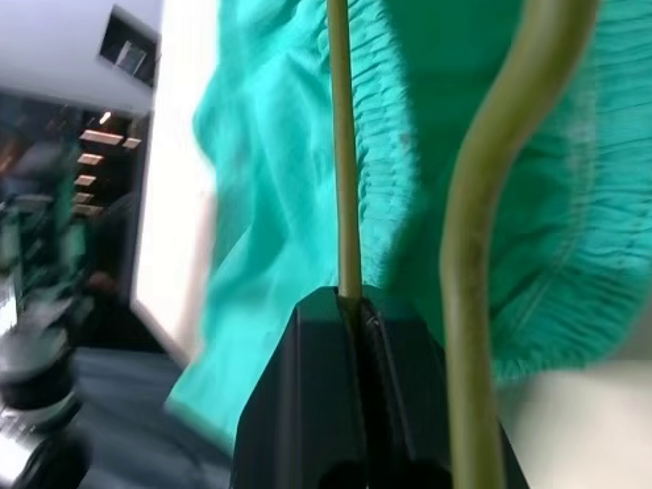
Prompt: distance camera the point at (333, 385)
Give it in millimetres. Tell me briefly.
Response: The camera sees the point at (333, 385) at a depth of 63 millimetres.

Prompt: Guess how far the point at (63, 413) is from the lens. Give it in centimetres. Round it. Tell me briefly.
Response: In camera coordinates, the point at (63, 413) has a depth of 43 centimetres.

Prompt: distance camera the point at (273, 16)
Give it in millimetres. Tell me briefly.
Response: The depth of the point at (273, 16) is 290 millimetres.

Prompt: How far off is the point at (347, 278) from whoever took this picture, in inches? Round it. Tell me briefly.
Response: The point at (347, 278) sits 3 inches from the camera.

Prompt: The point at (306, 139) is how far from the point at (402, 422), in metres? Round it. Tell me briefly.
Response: distance from the point at (402, 422) to the point at (306, 139) is roughly 0.21 metres

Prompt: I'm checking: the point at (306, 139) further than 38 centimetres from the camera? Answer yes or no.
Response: No

